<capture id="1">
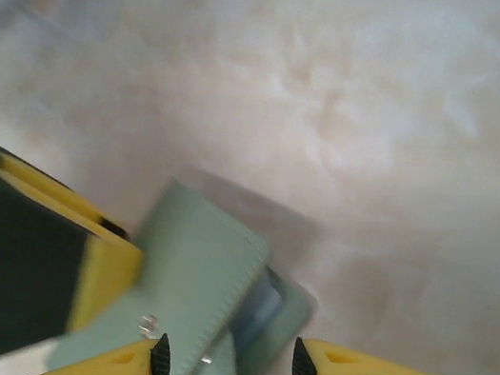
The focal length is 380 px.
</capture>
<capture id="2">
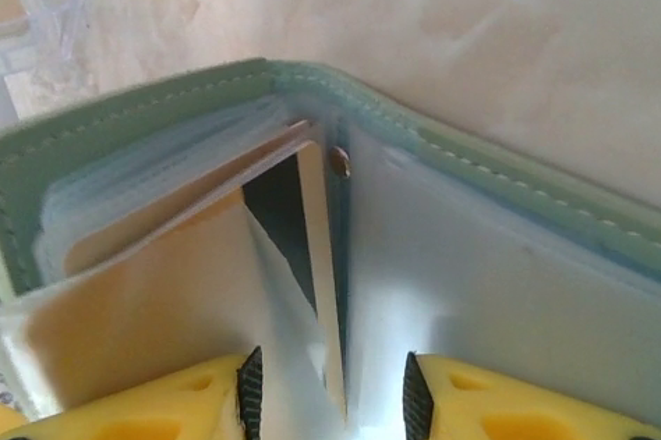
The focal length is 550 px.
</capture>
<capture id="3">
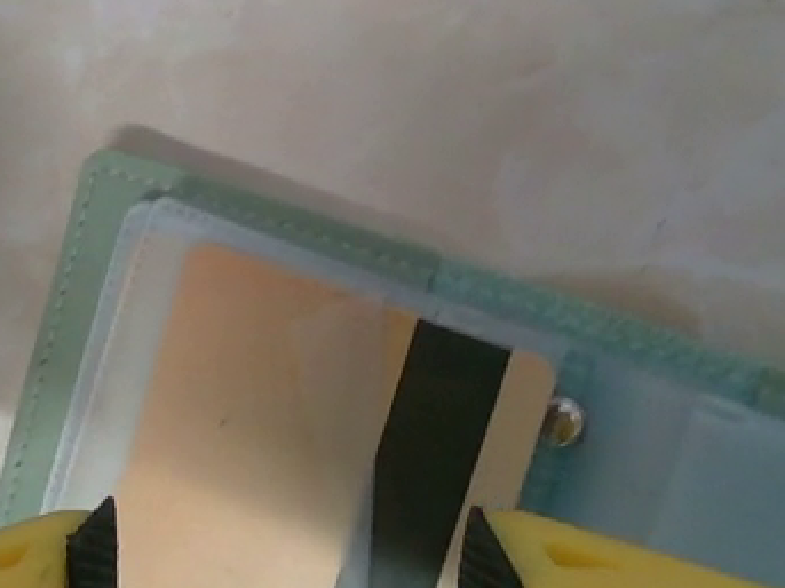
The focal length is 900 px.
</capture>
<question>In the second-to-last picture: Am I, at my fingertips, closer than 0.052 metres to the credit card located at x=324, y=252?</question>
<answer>yep</answer>
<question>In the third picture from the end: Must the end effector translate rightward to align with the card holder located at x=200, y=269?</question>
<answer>nope</answer>
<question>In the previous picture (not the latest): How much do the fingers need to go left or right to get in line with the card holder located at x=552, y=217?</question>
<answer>0.030 metres to the right</answer>
